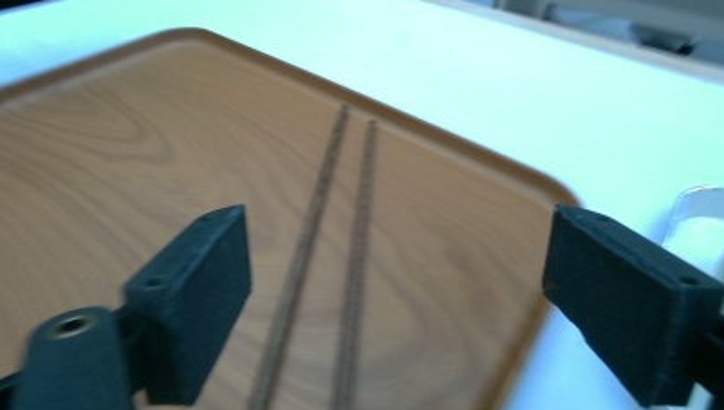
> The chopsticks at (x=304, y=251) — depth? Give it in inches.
7.8
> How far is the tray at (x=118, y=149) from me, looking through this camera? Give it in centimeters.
25.3
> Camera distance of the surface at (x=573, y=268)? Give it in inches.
3.5
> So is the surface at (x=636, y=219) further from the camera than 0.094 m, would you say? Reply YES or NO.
YES.
